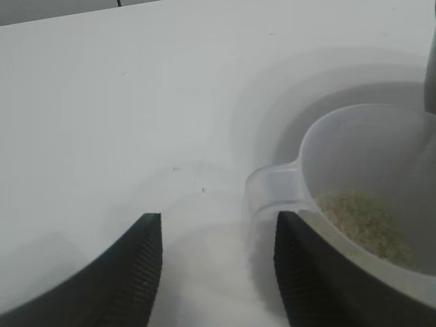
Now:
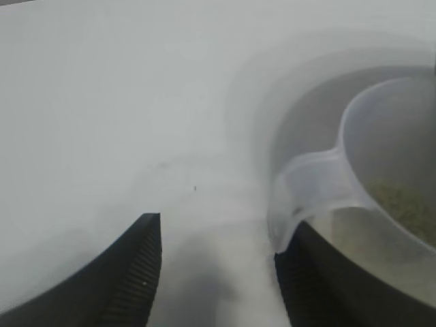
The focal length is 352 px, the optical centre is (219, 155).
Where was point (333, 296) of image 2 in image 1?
on the gripper
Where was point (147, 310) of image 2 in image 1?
on the gripper
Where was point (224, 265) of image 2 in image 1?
[212, 261]
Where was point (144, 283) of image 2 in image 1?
on the gripper
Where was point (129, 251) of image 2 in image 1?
on the gripper
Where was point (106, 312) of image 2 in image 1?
on the gripper
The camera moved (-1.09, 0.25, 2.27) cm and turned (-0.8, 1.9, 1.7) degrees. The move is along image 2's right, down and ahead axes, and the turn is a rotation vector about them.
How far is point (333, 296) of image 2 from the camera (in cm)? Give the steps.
Same point in image 1: it moves with the camera, so can't triangulate
Estimated depth ≈ 7.2 cm
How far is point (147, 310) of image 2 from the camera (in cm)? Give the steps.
Same point in image 1: it moves with the camera, so can't triangulate
Estimated depth ≈ 10.6 cm
